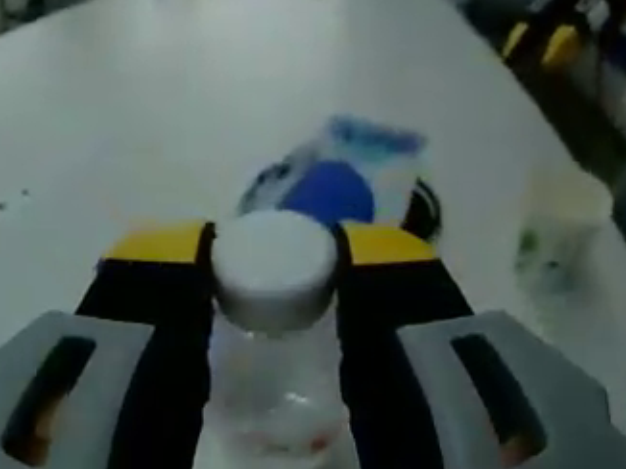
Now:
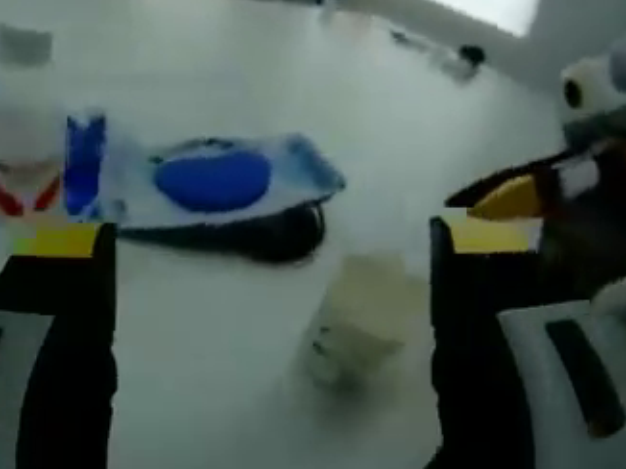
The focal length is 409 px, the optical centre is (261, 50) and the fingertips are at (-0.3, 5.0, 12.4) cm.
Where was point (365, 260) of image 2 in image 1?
[540, 168]
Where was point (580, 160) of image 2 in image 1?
[593, 0]
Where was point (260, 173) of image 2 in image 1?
[348, 176]
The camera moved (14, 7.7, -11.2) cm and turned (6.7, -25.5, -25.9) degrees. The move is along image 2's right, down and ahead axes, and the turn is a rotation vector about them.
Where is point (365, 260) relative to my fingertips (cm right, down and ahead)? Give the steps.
Match in image 1: (540, 168)
Lens distortion: too large to triangulate
Depth by eye ≈ 23.2 cm
Right of the camera ≈ 6.7 cm
Down from the camera ≈ 13.5 cm
Offset = (right, down, depth) - fingertips = (6.7, 13.5, 23.2) - (-0.3, 5.0, 12.4) = (7.0, 8.5, 10.8) cm
Would the fingertips close on that exact spot? no
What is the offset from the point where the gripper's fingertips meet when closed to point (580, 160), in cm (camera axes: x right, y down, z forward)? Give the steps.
Match in image 1: (593, 0)
Lens distortion: too large to triangulate
Depth by eye ≈ 21.9 cm
Right of the camera ≈ 22.9 cm
Down from the camera ≈ 7.9 cm
Offset = (right, down, depth) - fingertips = (22.9, 7.9, 21.9) - (-0.3, 5.0, 12.4) = (23.2, 2.9, 9.5) cm
Would the fingertips close on that exact spot? no
